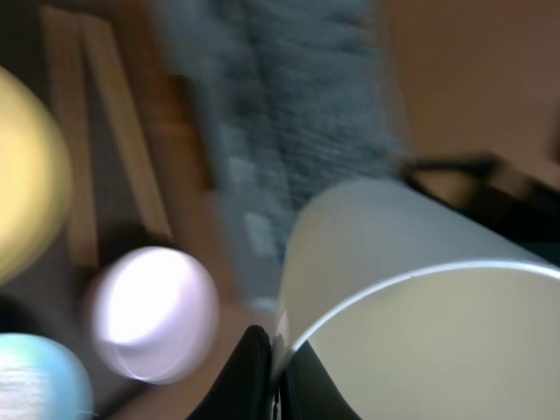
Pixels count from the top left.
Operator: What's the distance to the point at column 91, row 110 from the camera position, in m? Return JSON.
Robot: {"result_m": 0.364}
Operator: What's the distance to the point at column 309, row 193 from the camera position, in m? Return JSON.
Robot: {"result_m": 0.632}
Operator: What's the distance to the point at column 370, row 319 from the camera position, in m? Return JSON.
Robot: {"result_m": 0.130}
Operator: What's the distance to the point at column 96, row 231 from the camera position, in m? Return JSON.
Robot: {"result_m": 0.354}
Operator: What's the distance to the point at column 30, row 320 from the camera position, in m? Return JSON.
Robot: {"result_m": 0.301}
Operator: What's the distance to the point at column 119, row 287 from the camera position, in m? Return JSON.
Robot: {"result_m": 0.354}
